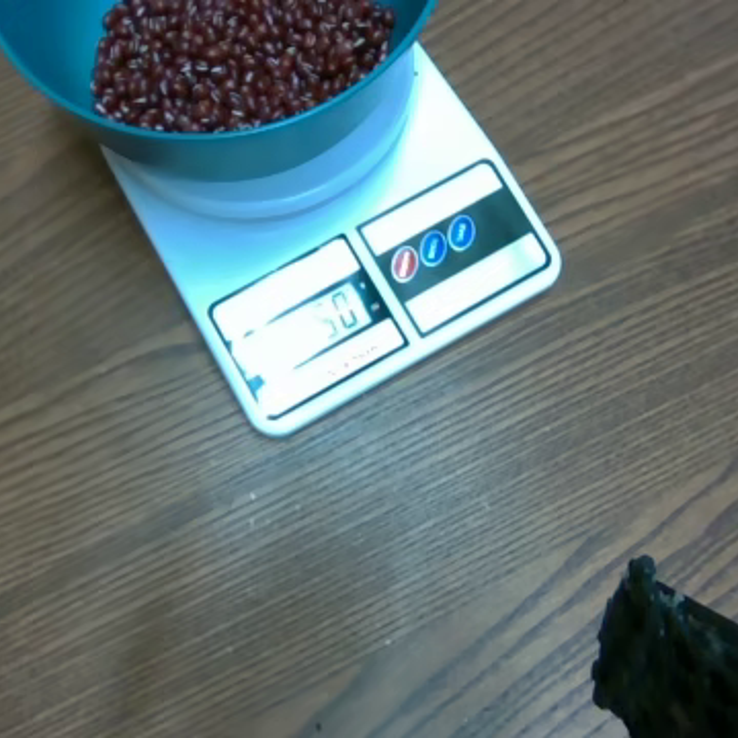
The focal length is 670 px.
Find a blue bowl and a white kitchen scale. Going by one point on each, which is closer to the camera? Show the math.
Blue bowl: pixel (46, 31), depth ≈ 25.7 cm
White kitchen scale: pixel (347, 259), depth ≈ 28.4 cm
Compare the depths: 25.7 < 28.4
Closer to the camera: blue bowl
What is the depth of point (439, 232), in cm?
28.7
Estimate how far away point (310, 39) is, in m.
0.271
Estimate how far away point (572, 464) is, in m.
0.280
